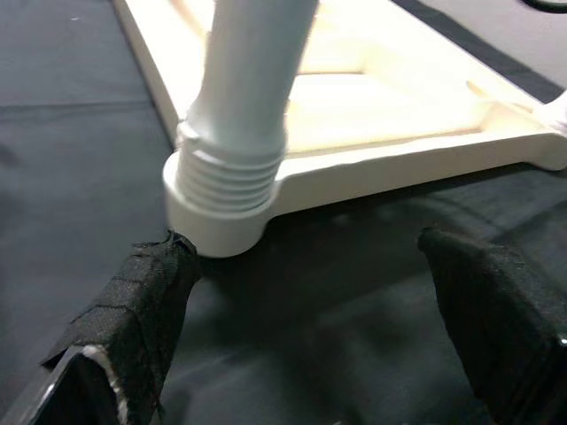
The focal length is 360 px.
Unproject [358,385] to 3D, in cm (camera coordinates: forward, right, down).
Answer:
(16.3, 3.1, 7.6)

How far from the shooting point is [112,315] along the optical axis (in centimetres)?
6.5

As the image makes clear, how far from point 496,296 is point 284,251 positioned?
13.5 centimetres

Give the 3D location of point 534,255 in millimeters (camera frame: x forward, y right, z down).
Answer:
(252, 171, 28)

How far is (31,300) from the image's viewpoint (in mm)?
155

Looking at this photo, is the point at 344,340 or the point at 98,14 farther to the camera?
the point at 98,14

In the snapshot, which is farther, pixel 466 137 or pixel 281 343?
pixel 466 137

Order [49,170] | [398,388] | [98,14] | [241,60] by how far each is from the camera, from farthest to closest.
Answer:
[98,14] > [49,170] > [398,388] > [241,60]

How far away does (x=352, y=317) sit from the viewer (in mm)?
185

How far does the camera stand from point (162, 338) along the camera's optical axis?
7.8 cm

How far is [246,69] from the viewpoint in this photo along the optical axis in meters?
0.121

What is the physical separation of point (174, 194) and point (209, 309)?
0.056m

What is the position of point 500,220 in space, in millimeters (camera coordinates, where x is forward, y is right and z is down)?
(272, 160, 3)

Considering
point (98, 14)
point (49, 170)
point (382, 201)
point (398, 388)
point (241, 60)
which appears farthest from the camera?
point (98, 14)

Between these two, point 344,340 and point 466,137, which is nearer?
point 344,340

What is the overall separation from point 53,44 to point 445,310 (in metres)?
0.343

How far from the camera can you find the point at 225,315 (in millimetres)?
170

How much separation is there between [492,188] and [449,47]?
0.199 meters

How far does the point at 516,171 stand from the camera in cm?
32.8

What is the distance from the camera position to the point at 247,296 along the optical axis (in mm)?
178

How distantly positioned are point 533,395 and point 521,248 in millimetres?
226

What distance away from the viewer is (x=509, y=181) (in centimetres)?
31.3

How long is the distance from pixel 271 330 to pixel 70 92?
220 mm
